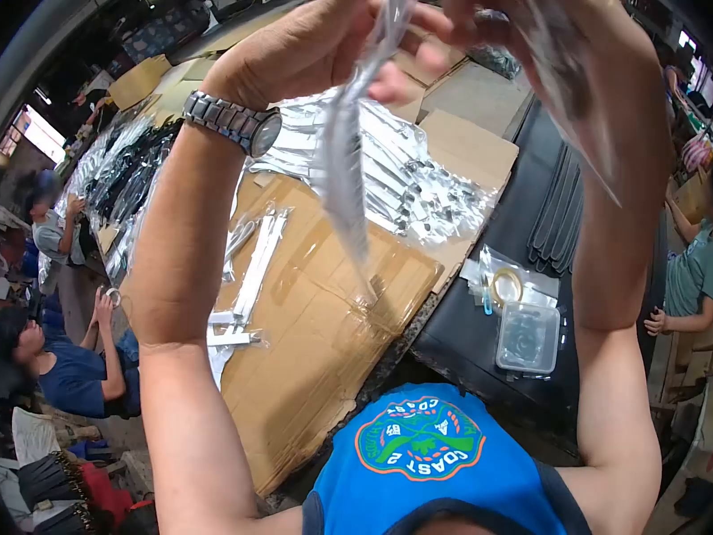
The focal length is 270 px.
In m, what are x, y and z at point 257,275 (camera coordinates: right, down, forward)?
(-0.270, 0.020, 0.714)

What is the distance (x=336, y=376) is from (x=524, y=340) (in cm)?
46.3

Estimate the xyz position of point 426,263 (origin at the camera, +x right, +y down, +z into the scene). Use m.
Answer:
(0.171, -0.012, 0.654)

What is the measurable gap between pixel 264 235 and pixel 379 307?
1.257 feet

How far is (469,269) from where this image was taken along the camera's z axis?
66.8 cm

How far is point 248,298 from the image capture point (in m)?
0.697

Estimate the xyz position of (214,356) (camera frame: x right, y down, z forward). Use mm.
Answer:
(-384, 237, 640)

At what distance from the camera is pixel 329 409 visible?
0.576 m

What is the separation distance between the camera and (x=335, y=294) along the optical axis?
66.2cm

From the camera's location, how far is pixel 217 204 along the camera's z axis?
17.9 cm

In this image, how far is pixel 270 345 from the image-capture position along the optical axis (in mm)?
640

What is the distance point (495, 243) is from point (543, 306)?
0.708 ft

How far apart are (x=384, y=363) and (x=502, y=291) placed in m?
0.356

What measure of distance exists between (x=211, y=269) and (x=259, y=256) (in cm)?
55.0

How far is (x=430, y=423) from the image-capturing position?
1.049 ft

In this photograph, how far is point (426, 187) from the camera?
69.1 cm

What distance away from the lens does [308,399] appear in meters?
0.584
